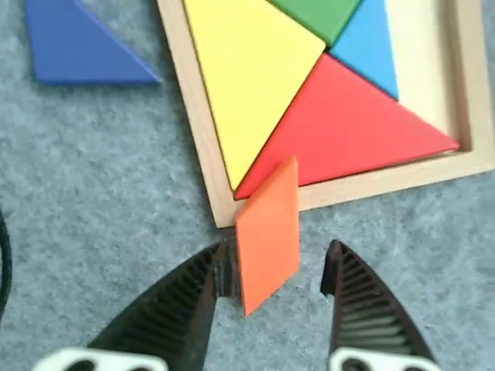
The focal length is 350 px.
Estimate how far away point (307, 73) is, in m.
0.134
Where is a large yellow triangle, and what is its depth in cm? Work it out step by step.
Location: (257, 56)
Edge pixels: (208, 95), (311, 68)
Apparent span = sqrt((311 - 208)**2 + (95 - 68)**2) = 106 px
Physical span ~ 4.1 cm
Distance from the camera = focal length * physical span / apparent span = 350 * 4.1 / 106 = 13.5 cm
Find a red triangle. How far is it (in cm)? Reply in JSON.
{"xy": [343, 127], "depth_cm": 13.8}
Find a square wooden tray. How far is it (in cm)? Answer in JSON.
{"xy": [437, 39], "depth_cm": 14.1}
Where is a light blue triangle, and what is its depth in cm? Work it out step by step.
Location: (363, 48)
Edge pixels: (334, 56), (390, 48)
Apparent span = sqrt((390 - 334)**2 + (56 - 48)**2) = 57 px
Physical span ~ 2.2 cm
Distance from the camera = focal length * physical span / apparent span = 350 * 2.2 / 57 = 13.5 cm
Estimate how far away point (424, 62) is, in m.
0.142
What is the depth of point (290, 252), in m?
0.141
